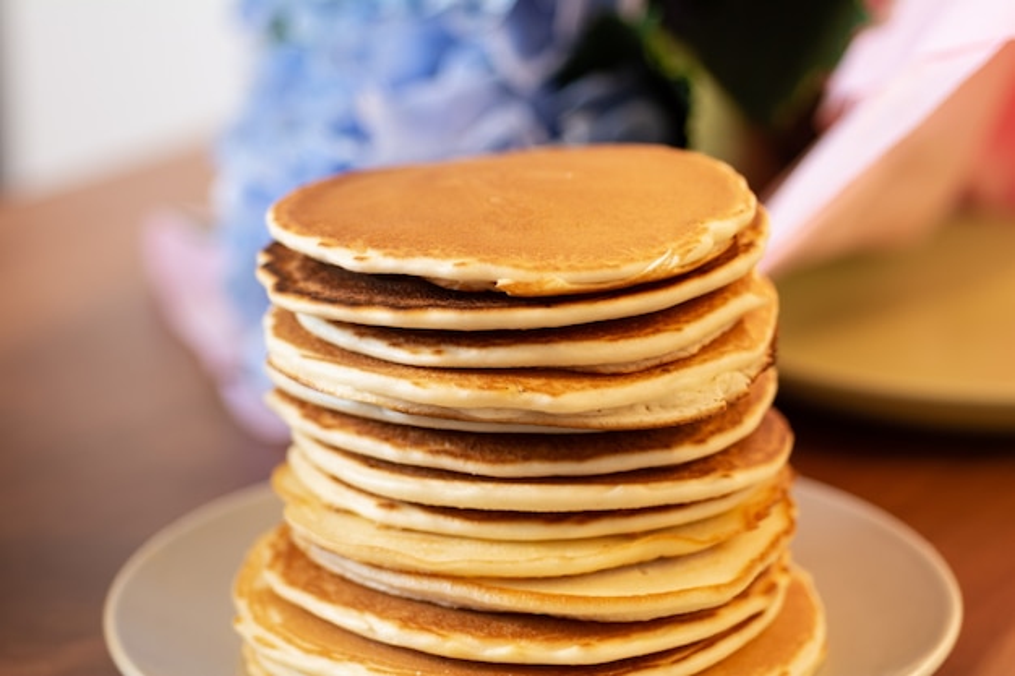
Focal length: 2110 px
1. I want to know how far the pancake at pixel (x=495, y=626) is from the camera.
49.1 centimeters
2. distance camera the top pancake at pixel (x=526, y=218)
50.4 centimeters
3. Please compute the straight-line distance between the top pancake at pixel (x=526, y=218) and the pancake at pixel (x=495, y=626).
9.7 centimeters
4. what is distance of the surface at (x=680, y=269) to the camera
47.7 centimeters
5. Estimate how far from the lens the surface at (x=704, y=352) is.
49.2 centimeters
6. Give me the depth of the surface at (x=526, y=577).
48.8 centimeters
